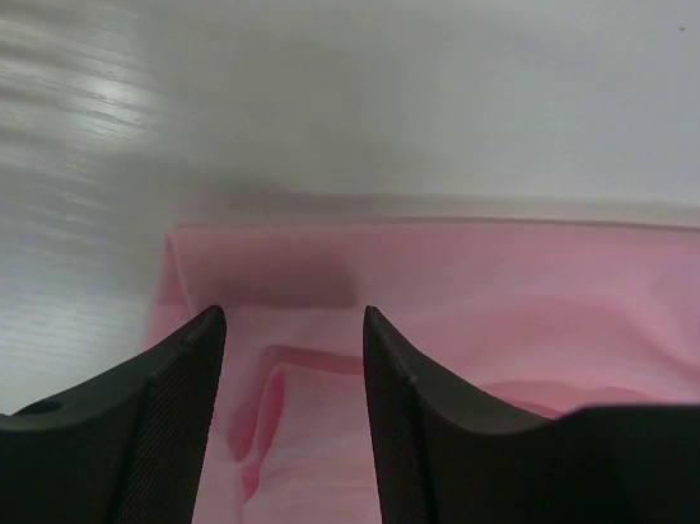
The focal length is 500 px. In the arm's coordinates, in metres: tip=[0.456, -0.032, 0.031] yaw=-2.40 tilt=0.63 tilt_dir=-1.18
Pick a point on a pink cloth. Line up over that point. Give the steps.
Pink cloth: pixel (555, 317)
Spot straight below the gripper: (279, 294)
Gap right in the image ≈ 0.108 m
Gap up in the image ≈ -0.019 m
Image right, in the arm's axes = (cos(yaw), sin(yaw)) = (cos(-2.40), sin(-2.40)) = (-0.737, -0.675)
Image up, in the arm's axes = (-sin(yaw), cos(yaw)) = (0.675, -0.737)
Move = gap right · image right + gap up · image up = 0.108 · (-0.737, -0.675) + (-0.019) · (0.675, -0.737) = (-0.092, -0.059) m
Goal = tip + move = (0.456, -0.032) + (-0.092, -0.059) = (0.364, -0.091) m
Distance to move = √((-0.092)² + (-0.059)²) = 0.109 m
Lined up already (within 0.02 m)? 0.109 ≥ 0.02, so no
